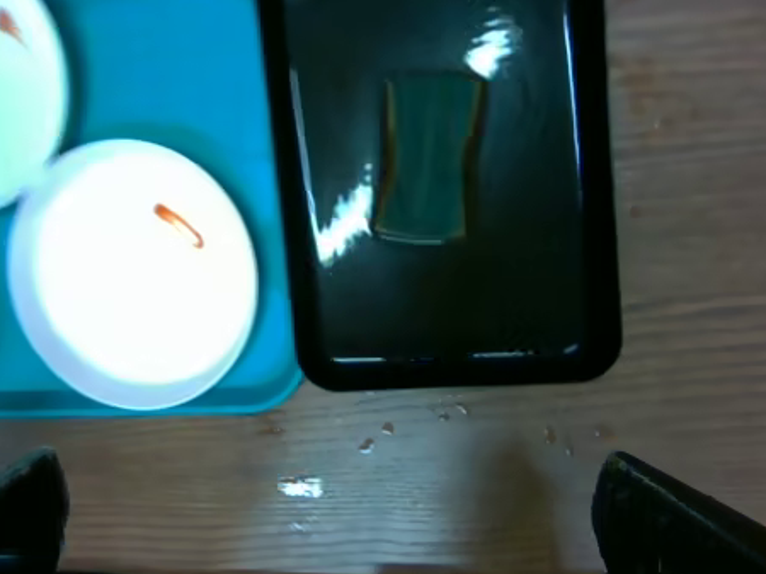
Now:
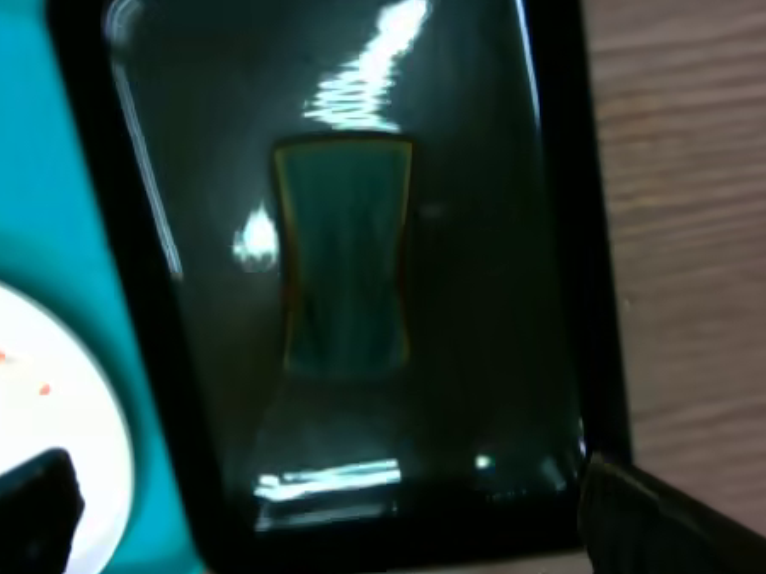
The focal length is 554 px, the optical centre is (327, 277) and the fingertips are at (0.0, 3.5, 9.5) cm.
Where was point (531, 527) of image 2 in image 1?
[535, 371]
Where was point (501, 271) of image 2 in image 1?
[536, 178]
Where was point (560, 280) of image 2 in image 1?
[579, 190]
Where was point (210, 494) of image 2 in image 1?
[310, 316]
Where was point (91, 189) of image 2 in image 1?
[266, 91]
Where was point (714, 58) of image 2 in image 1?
[706, 40]
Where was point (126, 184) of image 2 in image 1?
[285, 94]
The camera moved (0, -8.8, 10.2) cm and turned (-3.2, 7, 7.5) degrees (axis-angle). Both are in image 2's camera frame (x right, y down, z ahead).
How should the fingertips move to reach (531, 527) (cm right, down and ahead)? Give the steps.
Match in image 1: (535, 371)
Lens distortion: small
Corrected for the turn = (535, 371) rotated by (3.2, -7, -7.5) degrees = (468, 314)
Parallax in y = 314 − 527 = -213 px
Pixels from centre = 314 − 277 = 37 px
Depth = (focal length × move down − pixels from centre × move ahead) ÷ parallax = (554 × (-8.8) − 37 × 10.2) ÷ (-213) = (-4875.2 − 377.4) ÷ (-213) = -5252.6 ÷ (-213) = 24.7 cm
Right of the camera = (x − centre x) × depth ÷ focal length = (531 − 327) × 24.7 ÷ 554 = 9.1 cm
Down from the camera = (y − centre y) × depth ÷ focal length = (527 − 277) × 24.7 ÷ 554 = 11.1 cm
From the fingertips = (right, down, depth) − fingertips = (9.1, 11.1, 24.7) − (0.0, 3.5, 9.5) = (9.1, 7.6, 15.2) cm
If I closed now, would that point be between the fingertips? no
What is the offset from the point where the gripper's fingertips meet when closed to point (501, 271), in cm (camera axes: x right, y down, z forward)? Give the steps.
Match in image 1: (536, 178)
Lens distortion: small
Corrected for the turn = (536, 178) rotated by (3.2, -7, -7.5) degrees = (448, 128)
Parallax in y = 128 − 271 = -143 px
Pixels from centre = 128 − 277 = -149 px
Depth = (focal length × move down − pixels from centre × move ahead) ÷ parallax = (554 × (-8.8) − (-149) × 10.2) ÷ (-143) = (-4875.2 − (-1519.8)) ÷ (-143) = -3355.4 ÷ (-143) = 23.5 cm
Right of the camera = (x − centre x) × depth ÷ focal length = (501 − 327) × 23.5 ÷ 554 = 7.4 cm
Down from the camera = (y − centre y) × depth ÷ focal length = (271 − 277) × 23.5 ÷ 554 = -0.3 cm
From the fingertips = (right, down, depth) − fingertips = (7.4, -0.3, 23.5) − (0.0, 3.5, 9.5) = (7.4, -3.8, 14.0) cm
If I closed now, would that point be between the fingertips? no
